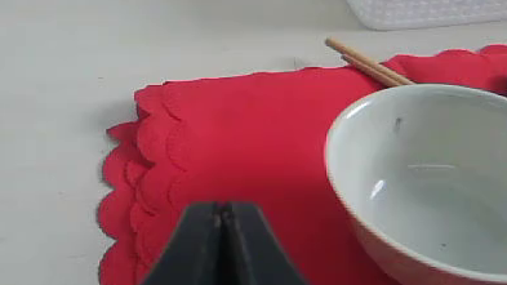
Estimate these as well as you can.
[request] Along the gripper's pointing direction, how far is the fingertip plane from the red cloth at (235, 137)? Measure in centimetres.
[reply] 25.2
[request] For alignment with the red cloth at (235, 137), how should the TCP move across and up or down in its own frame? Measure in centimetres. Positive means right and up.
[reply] (0.8, -9.8)
